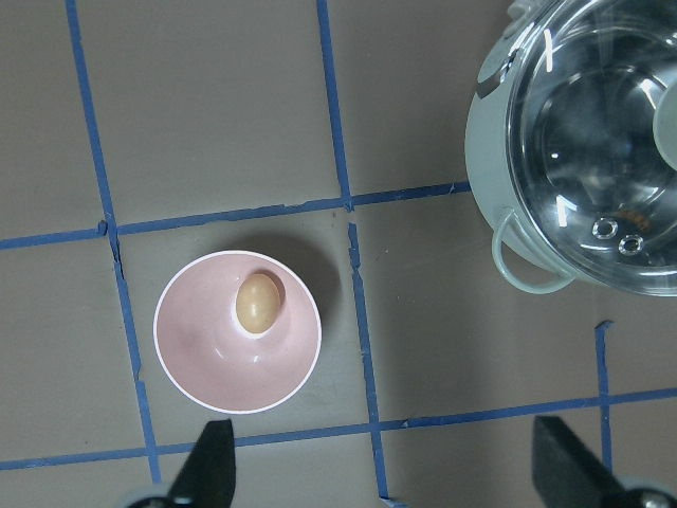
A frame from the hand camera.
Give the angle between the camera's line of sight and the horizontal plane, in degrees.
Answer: Approx. 82°
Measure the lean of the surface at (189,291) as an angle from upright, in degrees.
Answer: Approx. 23°
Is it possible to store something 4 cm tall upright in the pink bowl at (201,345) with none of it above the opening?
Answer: Yes
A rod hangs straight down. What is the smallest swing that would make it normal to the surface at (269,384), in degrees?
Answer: Approx. 65°
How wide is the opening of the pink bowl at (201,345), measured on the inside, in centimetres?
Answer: Approx. 14 cm
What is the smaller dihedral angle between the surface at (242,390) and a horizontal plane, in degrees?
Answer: Approx. 66°
